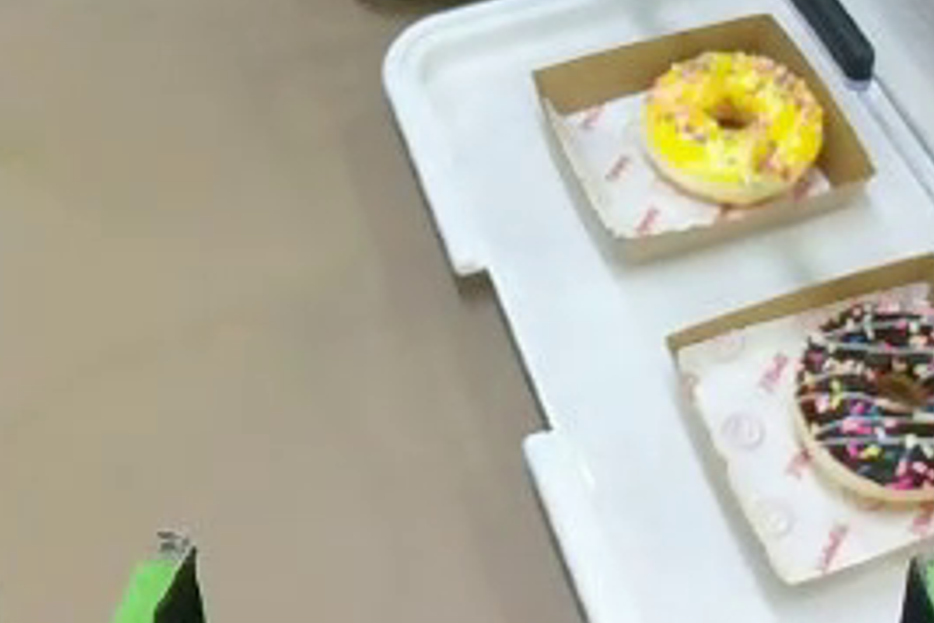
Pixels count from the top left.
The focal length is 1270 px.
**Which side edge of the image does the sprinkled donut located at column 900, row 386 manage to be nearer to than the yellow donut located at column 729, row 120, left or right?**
right

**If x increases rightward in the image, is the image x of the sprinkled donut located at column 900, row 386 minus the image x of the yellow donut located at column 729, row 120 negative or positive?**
positive

